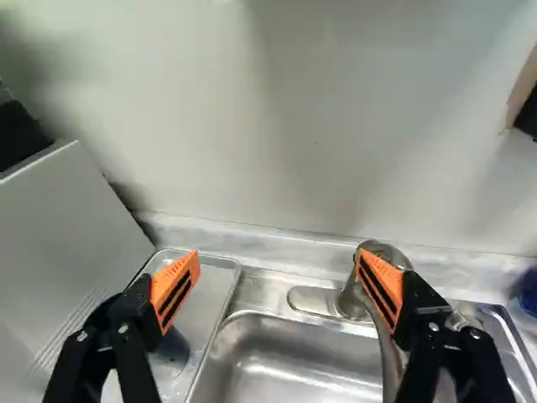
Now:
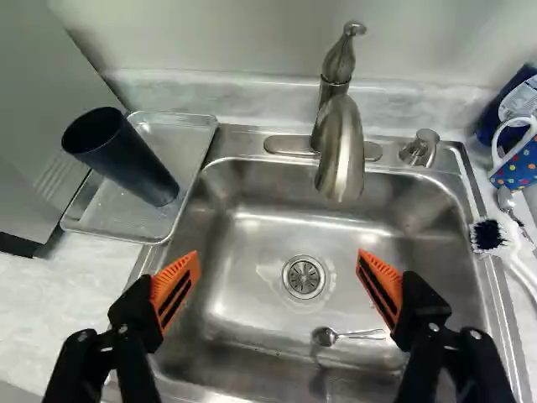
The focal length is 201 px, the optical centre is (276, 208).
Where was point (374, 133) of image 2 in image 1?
hidden
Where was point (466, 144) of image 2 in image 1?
[509, 309]
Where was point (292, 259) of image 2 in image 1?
out of view
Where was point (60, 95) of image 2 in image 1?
[93, 252]
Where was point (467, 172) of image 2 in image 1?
[520, 349]
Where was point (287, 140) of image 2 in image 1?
[312, 295]
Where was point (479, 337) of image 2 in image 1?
on the gripper
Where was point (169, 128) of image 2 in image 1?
hidden
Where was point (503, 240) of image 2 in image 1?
out of view
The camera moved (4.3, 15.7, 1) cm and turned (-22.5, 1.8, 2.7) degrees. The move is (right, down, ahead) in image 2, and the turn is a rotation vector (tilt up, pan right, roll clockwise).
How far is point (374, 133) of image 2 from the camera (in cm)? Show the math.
Same point in image 1: hidden, so can't triangulate
Estimated depth ~ 46.7 cm
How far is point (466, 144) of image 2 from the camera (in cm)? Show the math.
Same point in image 1: (509, 309)
Lens distortion: too large to triangulate
Estimated depth ~ 43.8 cm
